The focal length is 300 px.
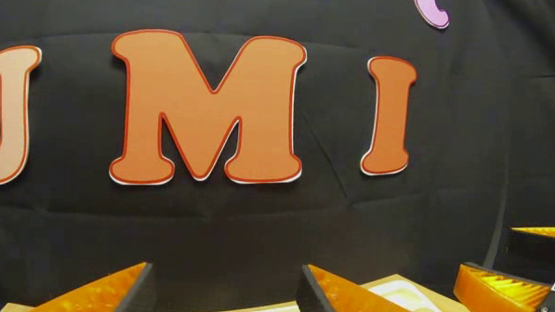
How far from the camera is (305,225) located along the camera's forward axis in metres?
0.61

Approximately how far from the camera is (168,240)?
0.53 metres

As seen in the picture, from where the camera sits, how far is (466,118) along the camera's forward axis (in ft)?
2.37

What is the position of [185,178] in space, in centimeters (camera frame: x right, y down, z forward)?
(-16.0, 4.6, 50.0)

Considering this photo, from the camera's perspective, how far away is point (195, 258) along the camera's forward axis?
1.822ft

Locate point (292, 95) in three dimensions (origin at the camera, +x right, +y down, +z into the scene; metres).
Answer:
(0.030, -0.126, 0.536)

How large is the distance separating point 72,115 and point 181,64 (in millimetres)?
216

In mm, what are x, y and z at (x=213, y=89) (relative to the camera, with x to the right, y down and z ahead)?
(-107, -129, 486)

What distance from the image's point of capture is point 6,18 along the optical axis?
33.4 cm

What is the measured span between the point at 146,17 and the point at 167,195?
0.37 meters

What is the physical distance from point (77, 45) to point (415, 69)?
72.3 centimetres

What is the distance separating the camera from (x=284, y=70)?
52.5 cm

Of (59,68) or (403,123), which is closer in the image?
(59,68)

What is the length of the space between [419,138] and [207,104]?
1.638 feet

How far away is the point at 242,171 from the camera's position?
1.718 feet

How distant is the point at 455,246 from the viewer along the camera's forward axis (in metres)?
0.74

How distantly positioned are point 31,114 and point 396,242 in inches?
34.10

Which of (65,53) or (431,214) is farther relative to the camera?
(431,214)

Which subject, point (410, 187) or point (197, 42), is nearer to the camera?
point (197, 42)

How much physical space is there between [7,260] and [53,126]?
14.34 inches

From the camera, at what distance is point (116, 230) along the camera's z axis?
48.6 centimetres
